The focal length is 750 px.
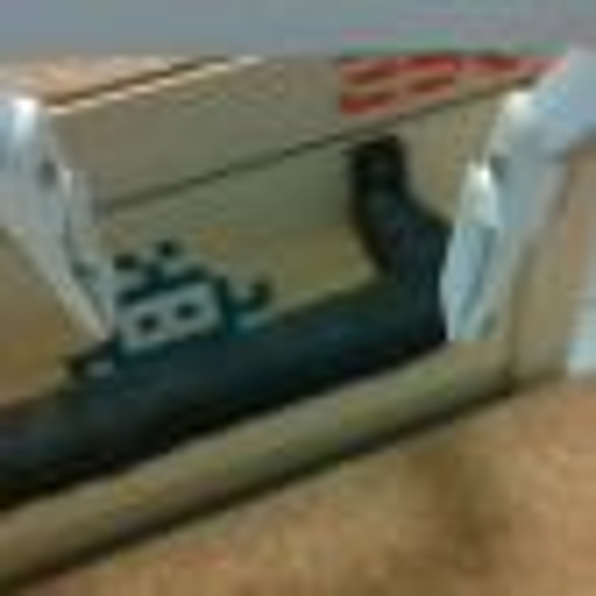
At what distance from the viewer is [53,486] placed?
22.3 cm

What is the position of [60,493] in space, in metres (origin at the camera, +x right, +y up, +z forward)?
(-0.074, -0.059, 0.227)

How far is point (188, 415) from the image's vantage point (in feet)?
0.754

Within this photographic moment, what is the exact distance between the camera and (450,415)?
41.6cm

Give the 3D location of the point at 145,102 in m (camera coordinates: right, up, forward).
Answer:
(-0.053, 0.065, 0.247)

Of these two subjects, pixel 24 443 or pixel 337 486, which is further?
pixel 337 486

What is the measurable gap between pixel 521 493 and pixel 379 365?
16.4 centimetres

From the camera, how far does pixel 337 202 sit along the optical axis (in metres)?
0.302

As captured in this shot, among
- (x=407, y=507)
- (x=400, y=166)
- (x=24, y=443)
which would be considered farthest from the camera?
(x=407, y=507)

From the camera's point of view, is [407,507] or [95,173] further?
[407,507]

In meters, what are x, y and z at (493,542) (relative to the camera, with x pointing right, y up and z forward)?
(0.087, -0.113, 0.349)

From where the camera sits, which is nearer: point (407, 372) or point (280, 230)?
point (280, 230)

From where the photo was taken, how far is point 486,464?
0.378 m

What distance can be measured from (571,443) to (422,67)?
21.3cm

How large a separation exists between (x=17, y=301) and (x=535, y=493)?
9.94 inches

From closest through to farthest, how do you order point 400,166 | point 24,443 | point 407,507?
point 24,443, point 400,166, point 407,507

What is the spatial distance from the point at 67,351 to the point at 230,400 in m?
0.100

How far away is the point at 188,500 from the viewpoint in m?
0.384

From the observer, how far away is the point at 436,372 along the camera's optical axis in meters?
0.395

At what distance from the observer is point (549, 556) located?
342 millimetres

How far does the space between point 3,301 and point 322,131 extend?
133 millimetres

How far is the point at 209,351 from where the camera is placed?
238 mm

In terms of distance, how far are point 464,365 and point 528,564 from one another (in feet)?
0.341
